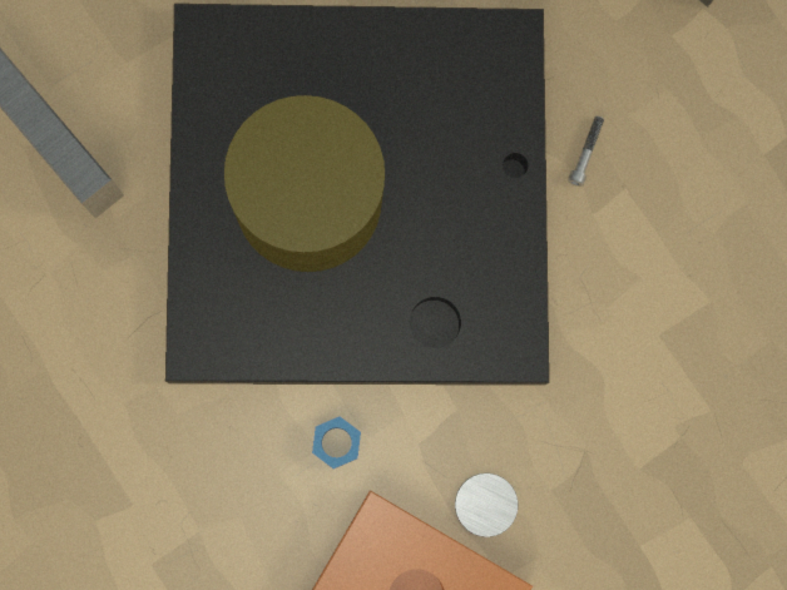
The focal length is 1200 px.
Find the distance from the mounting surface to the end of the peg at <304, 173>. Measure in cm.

Around 3.7 centimeters.

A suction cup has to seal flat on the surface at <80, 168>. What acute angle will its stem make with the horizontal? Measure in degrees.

Around 90°.

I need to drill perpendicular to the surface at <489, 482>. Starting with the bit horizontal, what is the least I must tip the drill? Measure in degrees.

Around 90°.

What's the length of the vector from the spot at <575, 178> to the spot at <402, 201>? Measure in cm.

Around 6.4 centimeters.

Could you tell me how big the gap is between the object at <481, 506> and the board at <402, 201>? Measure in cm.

Around 3.1 centimeters.

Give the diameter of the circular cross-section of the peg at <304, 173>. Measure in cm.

Around 5.2 centimeters.

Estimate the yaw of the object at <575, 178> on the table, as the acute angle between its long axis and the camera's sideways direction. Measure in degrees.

Around 69°.

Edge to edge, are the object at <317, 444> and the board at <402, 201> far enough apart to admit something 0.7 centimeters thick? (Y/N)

Y.

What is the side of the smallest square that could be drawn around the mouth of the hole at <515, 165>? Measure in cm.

Around 0.9 centimeters.

